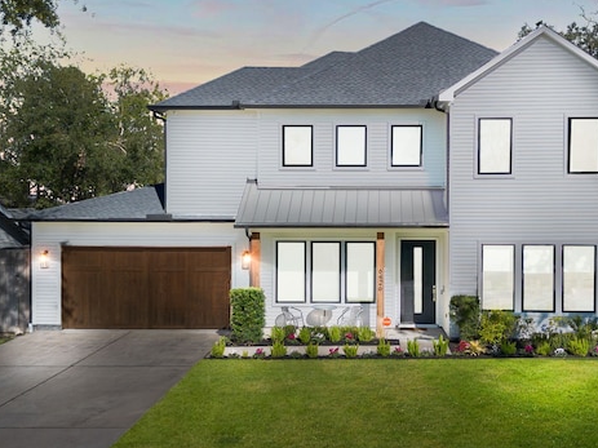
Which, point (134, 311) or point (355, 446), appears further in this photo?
point (134, 311)

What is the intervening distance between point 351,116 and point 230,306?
648 cm

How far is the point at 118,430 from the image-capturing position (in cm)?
945

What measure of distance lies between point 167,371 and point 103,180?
28.7 meters

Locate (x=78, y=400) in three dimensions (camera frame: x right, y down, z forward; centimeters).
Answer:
(-399, 321, 1113)

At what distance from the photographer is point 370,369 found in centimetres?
1285

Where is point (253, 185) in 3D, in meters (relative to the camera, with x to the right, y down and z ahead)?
(-1.32, -1.14, 17.78)

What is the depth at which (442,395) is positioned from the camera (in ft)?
35.4

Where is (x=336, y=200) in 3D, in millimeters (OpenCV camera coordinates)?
(1066, -658, 16973)

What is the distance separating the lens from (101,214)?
1786cm

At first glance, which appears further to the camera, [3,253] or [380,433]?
[3,253]

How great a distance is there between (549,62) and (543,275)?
5505mm

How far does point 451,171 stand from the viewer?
15492 mm

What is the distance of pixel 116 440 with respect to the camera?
8983 millimetres

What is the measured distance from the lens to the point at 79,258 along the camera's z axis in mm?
17855

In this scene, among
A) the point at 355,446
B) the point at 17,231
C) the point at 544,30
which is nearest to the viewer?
the point at 355,446

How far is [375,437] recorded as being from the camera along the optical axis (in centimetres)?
880

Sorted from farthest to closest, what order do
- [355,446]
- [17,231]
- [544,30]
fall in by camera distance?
1. [17,231]
2. [544,30]
3. [355,446]

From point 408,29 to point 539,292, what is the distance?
10974 mm

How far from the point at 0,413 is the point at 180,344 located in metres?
5.72

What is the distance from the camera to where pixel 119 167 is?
127 ft

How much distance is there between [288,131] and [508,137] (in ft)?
20.5

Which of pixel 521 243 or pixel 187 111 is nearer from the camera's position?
pixel 521 243
